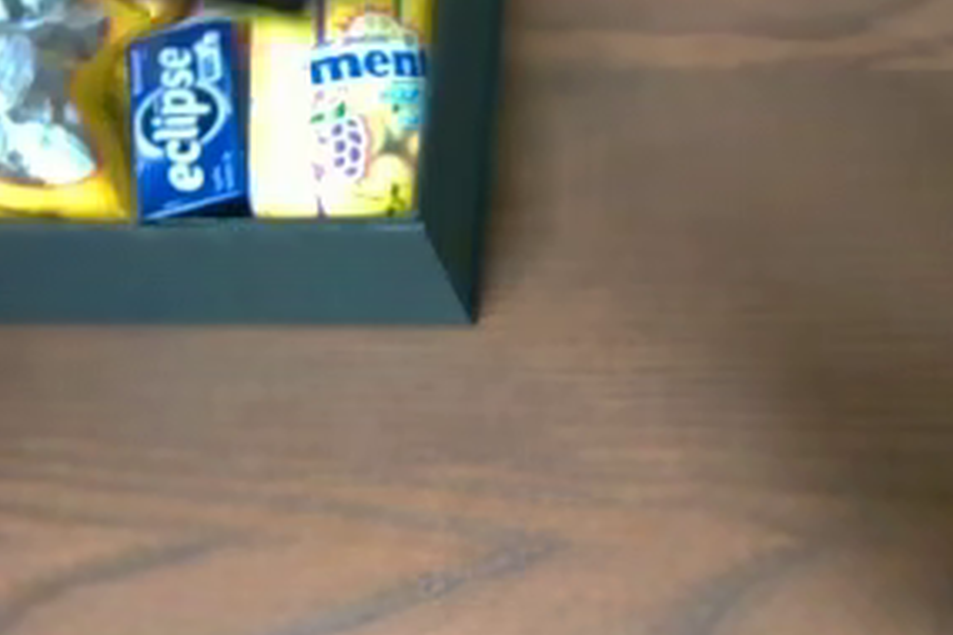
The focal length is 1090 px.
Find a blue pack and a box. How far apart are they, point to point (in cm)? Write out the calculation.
Blue pack: at (182, 58), depth ≈ 35.3 cm
Box: at (18, 272), depth ≈ 34.7 cm
Offset in the image plane ≈ 8.7 cm
Depth offset = 35.3 - 34.7 = 0.6 cm
Total distance = √(offset in the image plane² + depth offset²) = √(8.7² + 0.6²) = 8.7 cm
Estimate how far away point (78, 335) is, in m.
0.385
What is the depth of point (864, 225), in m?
0.382
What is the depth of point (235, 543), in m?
0.359
